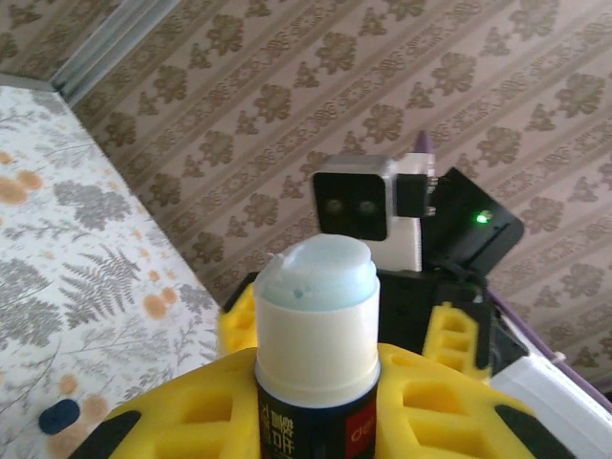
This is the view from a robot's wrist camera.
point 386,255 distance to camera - 8.8 in
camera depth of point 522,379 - 11.9 in
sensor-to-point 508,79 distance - 23.2 in
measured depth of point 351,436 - 2.6 in
